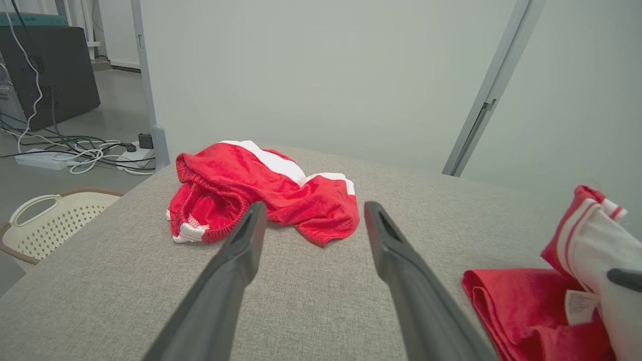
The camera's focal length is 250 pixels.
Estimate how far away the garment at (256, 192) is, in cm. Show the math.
True span ≈ 21.5 cm
Edge pixels: (178, 190), (355, 195)
Span in the image = √((355 − 178)² + (195 − 190)²) = 177 px
Distance = focal length × true span ÷ span in the image = 250 × 21.5 ÷ 177 = 30.4 cm
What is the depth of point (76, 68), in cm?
126.8
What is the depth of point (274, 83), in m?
0.726
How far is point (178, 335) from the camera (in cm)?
5.6
